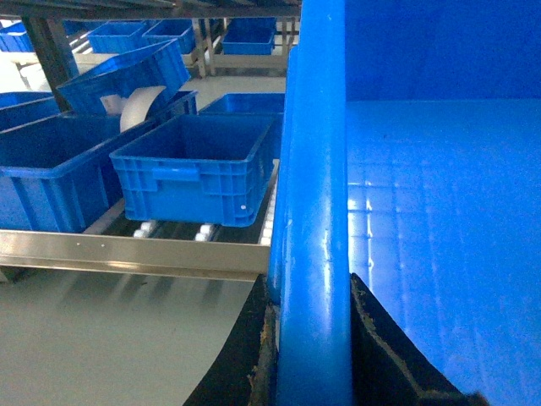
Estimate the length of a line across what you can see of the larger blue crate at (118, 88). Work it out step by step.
True size: about 36.6 cm
Edges: (70, 103), (185, 68)
Size in pixels = sqrt((185 - 70)^2 + (103 - 68)^2) = 120 px
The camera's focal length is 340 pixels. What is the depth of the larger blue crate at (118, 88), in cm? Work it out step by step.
Distance from the camera = focal length * true size / size in pixels = 340 * 36.6 / 120 = 103.7 cm
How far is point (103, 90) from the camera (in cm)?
97.1
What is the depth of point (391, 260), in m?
0.240
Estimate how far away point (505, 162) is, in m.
0.266
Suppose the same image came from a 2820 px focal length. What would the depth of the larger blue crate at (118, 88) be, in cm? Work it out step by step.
Distance from the camera = focal length * true size / size in pixels = 2820 * 36.6 / 120 = 860.1 cm
